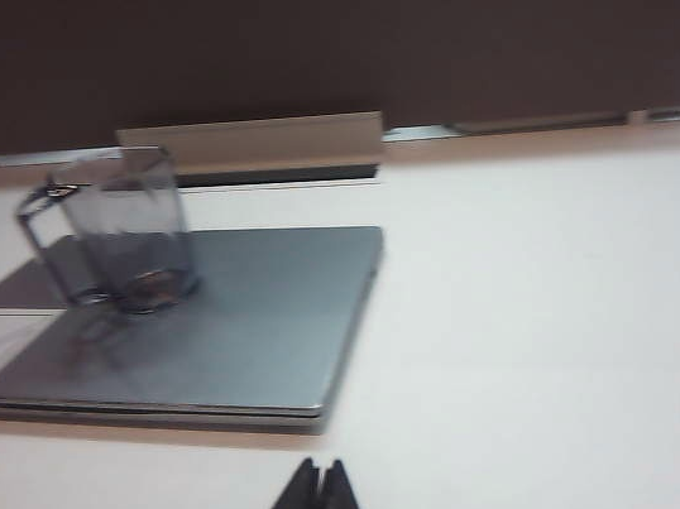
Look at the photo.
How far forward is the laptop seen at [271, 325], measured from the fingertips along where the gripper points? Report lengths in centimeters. I'd say 24.4 centimeters.
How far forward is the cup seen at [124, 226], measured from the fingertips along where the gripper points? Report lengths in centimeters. I'd say 27.7 centimeters.
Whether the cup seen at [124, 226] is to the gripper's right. no
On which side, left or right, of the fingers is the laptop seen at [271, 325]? Pretty sure it's left.
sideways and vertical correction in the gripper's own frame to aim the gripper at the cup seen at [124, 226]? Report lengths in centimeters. It's 16.7 centimeters left and 10.2 centimeters down.
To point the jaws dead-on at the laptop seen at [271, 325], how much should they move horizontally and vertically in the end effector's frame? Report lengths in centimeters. Shift 6.8 centimeters left and 15.9 centimeters down.
